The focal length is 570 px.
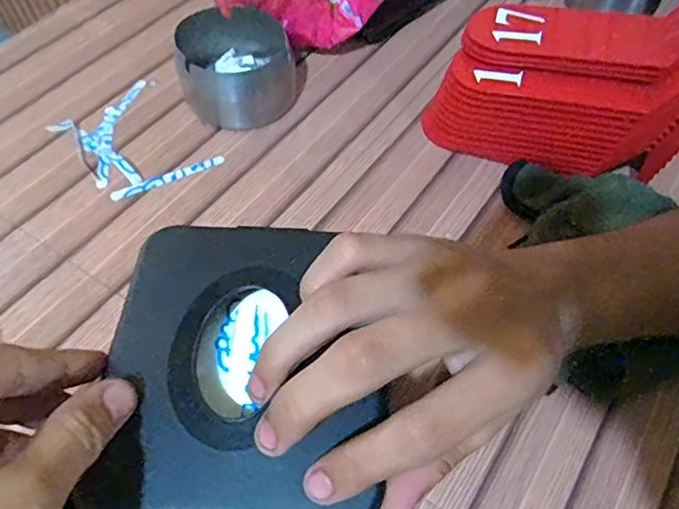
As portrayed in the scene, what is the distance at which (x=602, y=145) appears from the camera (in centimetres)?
36.6

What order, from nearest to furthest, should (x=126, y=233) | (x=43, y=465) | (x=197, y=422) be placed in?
(x=43, y=465)
(x=197, y=422)
(x=126, y=233)

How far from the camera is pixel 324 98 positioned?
460 mm

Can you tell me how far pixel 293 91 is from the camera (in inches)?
17.73

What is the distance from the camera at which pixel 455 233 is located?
38.5 centimetres

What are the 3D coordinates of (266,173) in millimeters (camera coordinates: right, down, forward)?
(-51, -57, 419)

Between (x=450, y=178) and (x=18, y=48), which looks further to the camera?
(x=18, y=48)

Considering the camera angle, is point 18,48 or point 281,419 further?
point 18,48

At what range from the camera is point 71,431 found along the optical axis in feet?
0.637

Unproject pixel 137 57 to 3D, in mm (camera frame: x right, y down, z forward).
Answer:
(-161, -158, 486)

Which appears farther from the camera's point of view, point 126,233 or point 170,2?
point 170,2

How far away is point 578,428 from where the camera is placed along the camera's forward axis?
302 mm

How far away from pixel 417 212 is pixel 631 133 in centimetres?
14.8

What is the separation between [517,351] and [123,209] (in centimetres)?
29.5

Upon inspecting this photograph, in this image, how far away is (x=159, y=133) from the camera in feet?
1.436

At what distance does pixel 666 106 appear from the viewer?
0.327m

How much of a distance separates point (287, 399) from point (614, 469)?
20.3 centimetres

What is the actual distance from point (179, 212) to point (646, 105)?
306 millimetres

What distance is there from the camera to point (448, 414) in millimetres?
187

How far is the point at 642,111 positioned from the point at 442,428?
0.848ft

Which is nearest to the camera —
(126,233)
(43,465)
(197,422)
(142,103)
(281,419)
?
(43,465)

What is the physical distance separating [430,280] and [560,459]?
0.157 m

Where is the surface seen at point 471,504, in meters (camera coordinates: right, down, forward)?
(0.068, 0.129, 0.286)
